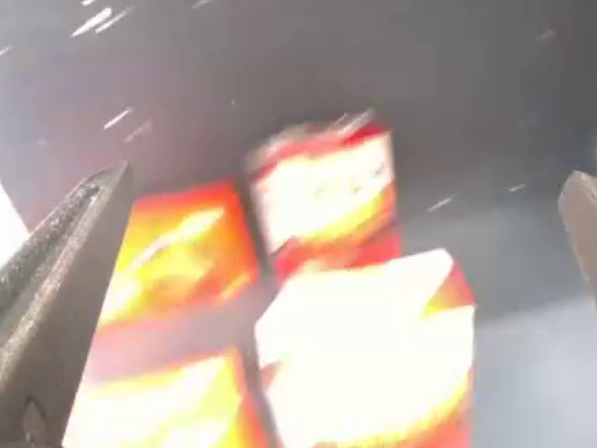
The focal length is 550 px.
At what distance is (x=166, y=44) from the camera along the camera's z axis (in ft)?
1.40

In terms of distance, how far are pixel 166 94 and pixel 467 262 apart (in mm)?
300

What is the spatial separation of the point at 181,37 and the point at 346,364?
27.9 cm

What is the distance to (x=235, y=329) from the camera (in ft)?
1.58

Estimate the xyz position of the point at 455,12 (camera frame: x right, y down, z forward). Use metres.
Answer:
(0.130, -0.174, 0.455)

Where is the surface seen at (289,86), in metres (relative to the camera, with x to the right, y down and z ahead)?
(-0.006, -0.115, 0.463)

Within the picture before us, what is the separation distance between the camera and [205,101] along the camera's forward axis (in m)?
0.46

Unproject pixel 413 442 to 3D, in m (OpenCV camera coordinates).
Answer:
(0.070, 0.131, 0.338)

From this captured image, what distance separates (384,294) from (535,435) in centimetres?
17.5

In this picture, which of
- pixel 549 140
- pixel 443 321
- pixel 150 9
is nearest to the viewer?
pixel 443 321

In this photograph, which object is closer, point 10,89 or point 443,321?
point 443,321

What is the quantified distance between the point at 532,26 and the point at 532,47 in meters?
0.02

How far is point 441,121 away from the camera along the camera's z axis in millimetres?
508

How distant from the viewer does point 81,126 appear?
17.60 inches

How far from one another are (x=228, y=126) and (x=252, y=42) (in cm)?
7.3

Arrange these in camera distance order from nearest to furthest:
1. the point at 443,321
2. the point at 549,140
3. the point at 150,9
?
the point at 443,321 → the point at 150,9 → the point at 549,140

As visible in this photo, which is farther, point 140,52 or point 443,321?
point 140,52

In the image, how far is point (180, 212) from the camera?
468mm

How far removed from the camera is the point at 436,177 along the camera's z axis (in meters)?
0.54

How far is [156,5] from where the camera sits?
0.41 m

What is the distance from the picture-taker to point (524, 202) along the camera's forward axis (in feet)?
1.86

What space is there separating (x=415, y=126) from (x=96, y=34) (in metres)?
0.28
